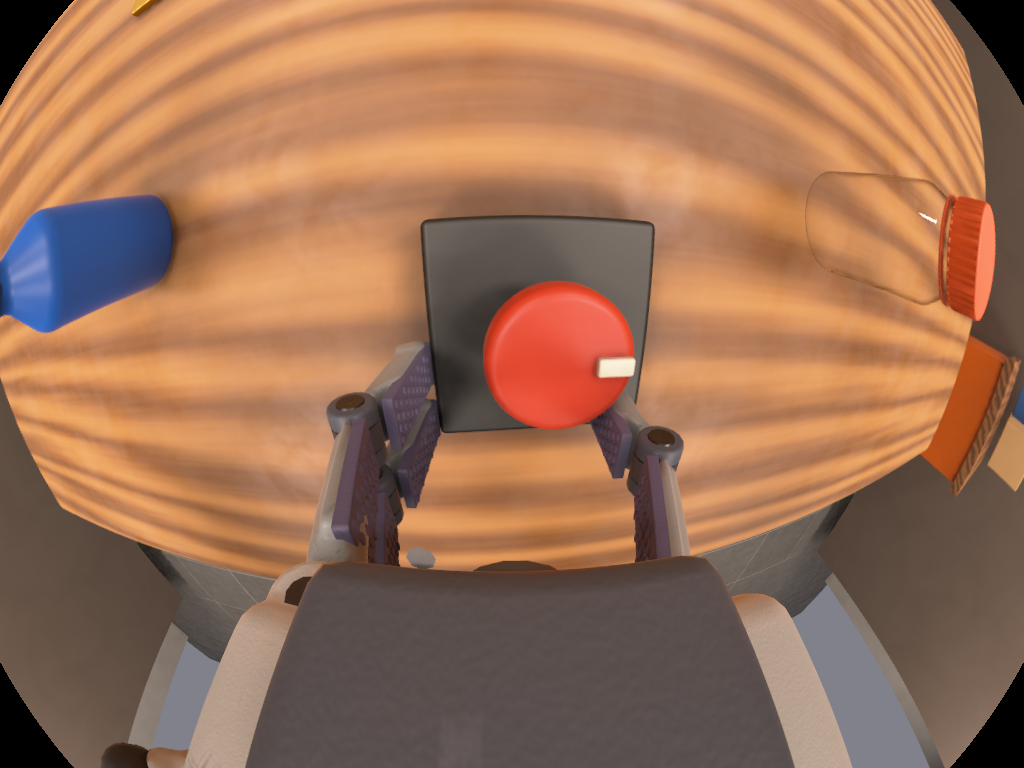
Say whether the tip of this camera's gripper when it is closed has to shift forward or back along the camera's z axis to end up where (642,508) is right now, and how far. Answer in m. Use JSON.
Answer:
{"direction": "back", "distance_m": 0.049}

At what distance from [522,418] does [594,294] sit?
44mm

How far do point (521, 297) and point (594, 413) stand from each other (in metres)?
0.04

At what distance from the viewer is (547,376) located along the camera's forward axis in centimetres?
10.5

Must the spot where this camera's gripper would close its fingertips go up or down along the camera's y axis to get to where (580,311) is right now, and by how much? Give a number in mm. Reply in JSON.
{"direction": "up", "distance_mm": 30}

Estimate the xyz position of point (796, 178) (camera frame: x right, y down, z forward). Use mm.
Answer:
(167, -121, 133)

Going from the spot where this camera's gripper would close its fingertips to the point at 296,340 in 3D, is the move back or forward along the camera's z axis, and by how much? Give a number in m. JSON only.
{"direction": "forward", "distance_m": 0.020}

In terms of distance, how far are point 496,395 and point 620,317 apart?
4.4 centimetres

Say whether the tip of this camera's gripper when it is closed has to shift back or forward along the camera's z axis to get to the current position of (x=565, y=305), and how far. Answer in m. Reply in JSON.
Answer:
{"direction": "back", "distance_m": 0.037}

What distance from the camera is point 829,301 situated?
169 mm

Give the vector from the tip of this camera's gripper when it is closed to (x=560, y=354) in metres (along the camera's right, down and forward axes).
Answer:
(0.015, -0.018, -0.030)

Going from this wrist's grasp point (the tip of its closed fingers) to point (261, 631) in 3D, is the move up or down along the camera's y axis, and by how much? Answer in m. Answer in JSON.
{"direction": "down", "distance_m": 0.023}

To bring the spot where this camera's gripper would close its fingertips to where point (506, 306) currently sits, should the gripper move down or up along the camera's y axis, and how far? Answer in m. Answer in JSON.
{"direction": "up", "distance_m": 0.032}

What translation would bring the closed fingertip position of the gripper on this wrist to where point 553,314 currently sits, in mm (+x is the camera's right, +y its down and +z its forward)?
(12, -29, -36)

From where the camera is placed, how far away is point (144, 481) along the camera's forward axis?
18.3cm

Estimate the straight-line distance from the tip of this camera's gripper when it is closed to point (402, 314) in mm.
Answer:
68

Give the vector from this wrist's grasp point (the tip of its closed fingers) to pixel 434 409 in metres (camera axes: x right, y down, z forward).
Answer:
(-0.032, 0.001, 0.013)

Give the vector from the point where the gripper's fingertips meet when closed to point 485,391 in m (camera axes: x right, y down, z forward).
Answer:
(-0.010, -0.007, 0.011)

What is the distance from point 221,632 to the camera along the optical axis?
2.06 m

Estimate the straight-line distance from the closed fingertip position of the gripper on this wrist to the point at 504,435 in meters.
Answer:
0.06
